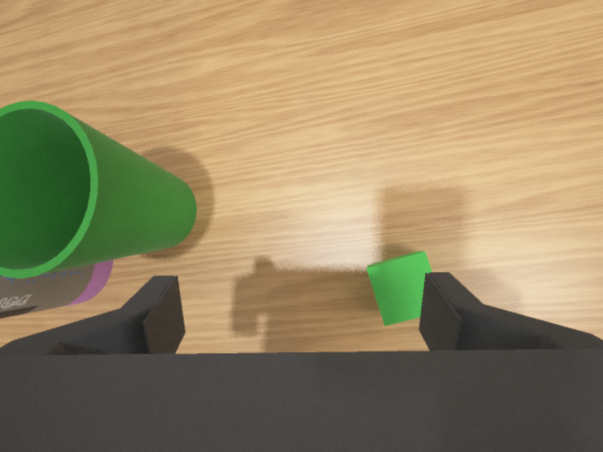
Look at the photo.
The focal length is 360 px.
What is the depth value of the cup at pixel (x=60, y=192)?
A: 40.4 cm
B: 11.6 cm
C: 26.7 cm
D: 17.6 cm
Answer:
D
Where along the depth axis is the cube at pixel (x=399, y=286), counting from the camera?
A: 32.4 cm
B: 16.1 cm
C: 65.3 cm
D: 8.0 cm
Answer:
B
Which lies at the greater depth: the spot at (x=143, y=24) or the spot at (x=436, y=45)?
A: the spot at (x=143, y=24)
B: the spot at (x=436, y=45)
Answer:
A
